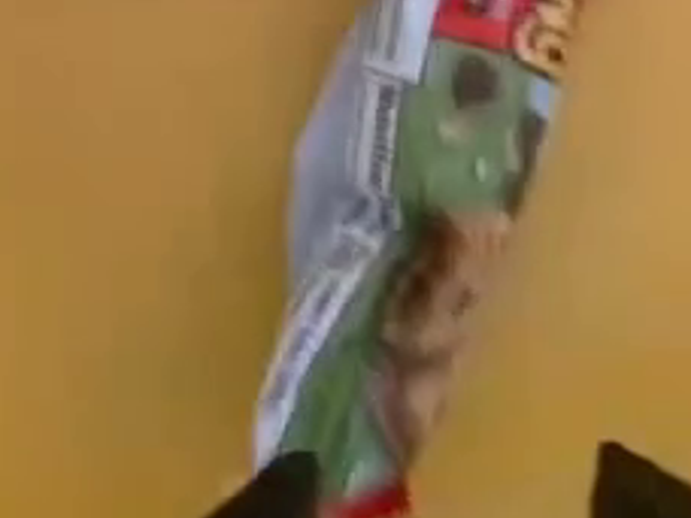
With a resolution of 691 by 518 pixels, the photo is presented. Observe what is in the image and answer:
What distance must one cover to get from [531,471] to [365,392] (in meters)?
0.056

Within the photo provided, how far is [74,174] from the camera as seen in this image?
16.1 cm

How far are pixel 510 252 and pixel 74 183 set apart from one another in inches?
3.04

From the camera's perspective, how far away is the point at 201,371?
0.568 ft

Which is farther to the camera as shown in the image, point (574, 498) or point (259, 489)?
point (574, 498)

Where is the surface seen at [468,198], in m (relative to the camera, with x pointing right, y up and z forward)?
(0.019, 0.009, 0.150)

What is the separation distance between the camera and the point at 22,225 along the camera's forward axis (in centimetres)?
16.1

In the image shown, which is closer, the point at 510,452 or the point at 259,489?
the point at 259,489

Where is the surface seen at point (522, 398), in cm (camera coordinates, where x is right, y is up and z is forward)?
(3.4, -2.7, 18.6)

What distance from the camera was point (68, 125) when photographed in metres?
0.159

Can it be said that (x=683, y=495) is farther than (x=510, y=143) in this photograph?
No

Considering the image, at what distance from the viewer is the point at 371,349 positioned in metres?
0.150

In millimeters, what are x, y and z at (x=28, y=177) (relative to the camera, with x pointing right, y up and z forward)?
(-51, 13, 160)

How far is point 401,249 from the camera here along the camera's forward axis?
0.148 meters

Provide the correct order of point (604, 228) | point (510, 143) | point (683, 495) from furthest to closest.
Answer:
point (604, 228) → point (510, 143) → point (683, 495)

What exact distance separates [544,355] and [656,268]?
27mm

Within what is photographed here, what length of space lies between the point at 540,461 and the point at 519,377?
0.063 feet

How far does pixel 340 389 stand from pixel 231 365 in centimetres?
3.1

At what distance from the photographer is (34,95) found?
0.513 feet

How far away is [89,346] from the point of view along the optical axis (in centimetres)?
16.8

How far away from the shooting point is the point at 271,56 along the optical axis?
16.1cm

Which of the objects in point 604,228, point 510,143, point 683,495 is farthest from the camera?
point 604,228

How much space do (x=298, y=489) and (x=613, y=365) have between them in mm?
110
